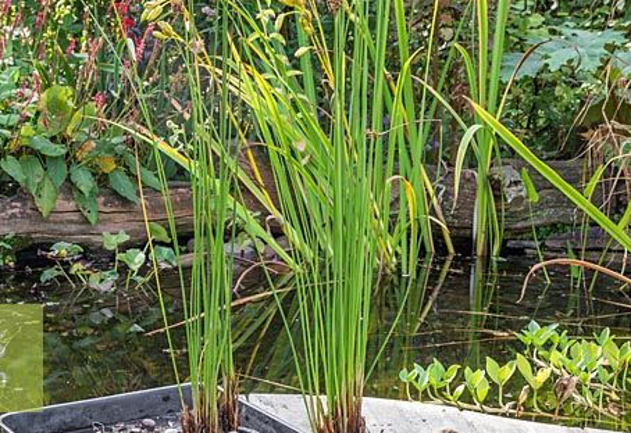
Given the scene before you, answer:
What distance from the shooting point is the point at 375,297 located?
385 centimetres

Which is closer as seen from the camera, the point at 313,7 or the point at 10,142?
the point at 313,7

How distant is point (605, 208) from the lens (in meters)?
4.77

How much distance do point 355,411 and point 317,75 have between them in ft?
11.7

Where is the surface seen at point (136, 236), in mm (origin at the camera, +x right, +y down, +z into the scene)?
(-802, 90, 4598)

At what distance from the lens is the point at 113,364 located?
3.11m

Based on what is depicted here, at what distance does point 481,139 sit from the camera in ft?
13.7

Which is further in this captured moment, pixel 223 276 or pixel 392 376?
pixel 392 376

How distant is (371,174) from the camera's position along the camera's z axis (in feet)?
4.92

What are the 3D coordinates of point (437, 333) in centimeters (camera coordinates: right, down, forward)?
(41, 39, 347)

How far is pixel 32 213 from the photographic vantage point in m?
4.41

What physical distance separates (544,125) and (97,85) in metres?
2.37

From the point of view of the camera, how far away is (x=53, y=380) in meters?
2.94

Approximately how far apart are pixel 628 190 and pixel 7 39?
119 inches

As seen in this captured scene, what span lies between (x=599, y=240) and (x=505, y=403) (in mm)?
2346

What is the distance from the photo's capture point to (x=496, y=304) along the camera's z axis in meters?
3.86

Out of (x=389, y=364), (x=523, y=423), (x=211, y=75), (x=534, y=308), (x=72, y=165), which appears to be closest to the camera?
(x=211, y=75)

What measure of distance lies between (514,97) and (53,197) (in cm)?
259

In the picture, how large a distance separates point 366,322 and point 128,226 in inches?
125

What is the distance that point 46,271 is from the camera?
13.4ft

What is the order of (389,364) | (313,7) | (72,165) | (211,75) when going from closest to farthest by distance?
(211,75) → (313,7) → (389,364) → (72,165)

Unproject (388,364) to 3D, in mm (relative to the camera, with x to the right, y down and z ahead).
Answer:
(223, 453, 3143)

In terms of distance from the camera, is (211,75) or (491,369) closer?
(211,75)
